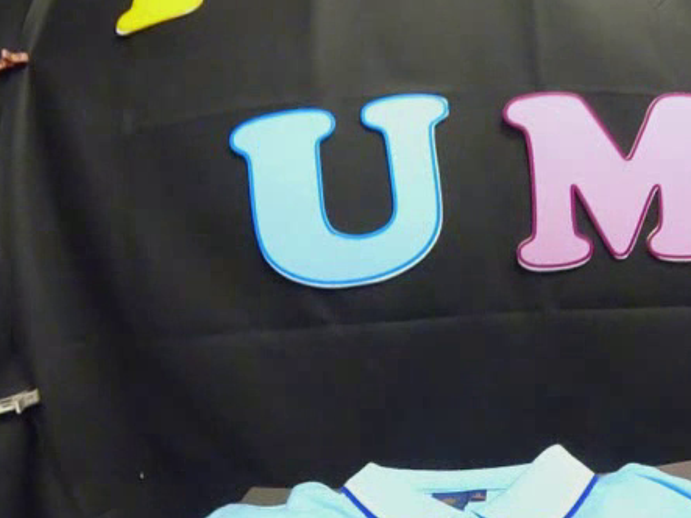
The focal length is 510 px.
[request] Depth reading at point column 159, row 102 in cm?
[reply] 77.2
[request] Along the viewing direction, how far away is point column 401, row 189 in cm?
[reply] 75.1
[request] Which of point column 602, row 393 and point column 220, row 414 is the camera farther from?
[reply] point column 220, row 414
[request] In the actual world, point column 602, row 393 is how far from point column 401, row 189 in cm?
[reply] 49.0
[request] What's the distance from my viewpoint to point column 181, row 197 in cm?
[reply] 78.3
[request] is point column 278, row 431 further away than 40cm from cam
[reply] Yes.
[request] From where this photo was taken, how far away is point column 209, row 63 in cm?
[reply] 75.9
